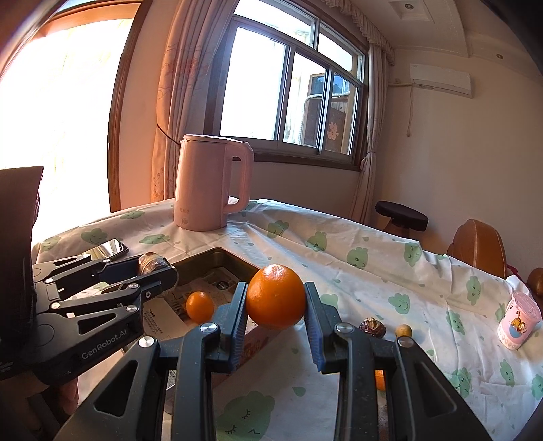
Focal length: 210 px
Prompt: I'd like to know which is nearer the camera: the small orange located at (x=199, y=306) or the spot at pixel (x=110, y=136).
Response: From the camera's viewpoint, the closer of the small orange located at (x=199, y=306) and the spot at pixel (x=110, y=136) is the small orange located at (x=199, y=306).

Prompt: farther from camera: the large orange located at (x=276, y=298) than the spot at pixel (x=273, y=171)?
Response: No.

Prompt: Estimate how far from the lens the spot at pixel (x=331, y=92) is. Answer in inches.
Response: Seen from the camera, the spot at pixel (x=331, y=92) lies at a depth of 61.6 inches.

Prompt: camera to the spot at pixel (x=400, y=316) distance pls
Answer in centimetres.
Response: The estimated depth of the spot at pixel (x=400, y=316) from the camera is 26.4 centimetres.

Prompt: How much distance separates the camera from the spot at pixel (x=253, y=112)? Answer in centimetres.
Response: Relative to the camera, the spot at pixel (x=253, y=112) sits at a depth of 128.3 centimetres.

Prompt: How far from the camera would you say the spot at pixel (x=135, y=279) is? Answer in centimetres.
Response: The camera is separated from the spot at pixel (x=135, y=279) by 12.5 centimetres.

